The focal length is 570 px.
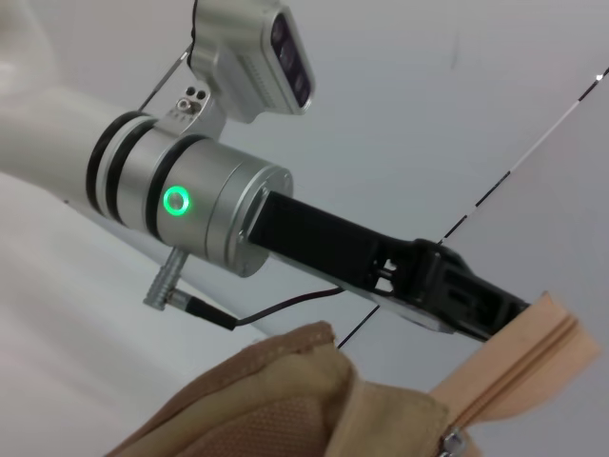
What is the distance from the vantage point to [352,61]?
0.646 meters

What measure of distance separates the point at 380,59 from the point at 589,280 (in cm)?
32.6

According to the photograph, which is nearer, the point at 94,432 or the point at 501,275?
the point at 94,432

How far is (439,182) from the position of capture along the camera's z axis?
2.253 ft

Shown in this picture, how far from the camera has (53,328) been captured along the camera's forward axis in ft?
1.722

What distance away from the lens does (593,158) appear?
64.4 cm

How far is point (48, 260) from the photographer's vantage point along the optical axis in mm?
598

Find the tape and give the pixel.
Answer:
(532, 353)

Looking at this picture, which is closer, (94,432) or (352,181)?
(94,432)

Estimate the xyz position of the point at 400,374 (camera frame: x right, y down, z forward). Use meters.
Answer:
(0.107, 0.174, 0.693)

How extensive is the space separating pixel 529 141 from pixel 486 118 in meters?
0.057

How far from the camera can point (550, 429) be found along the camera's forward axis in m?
0.573

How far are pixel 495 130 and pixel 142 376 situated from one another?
0.465 meters

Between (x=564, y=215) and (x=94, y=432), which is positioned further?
(x=564, y=215)

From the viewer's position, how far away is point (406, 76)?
0.650 meters

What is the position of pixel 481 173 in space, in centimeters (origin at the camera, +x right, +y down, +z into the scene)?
(20.0, -6.6, 68.0)

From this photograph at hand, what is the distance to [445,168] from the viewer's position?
2.234ft

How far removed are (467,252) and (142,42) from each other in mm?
447
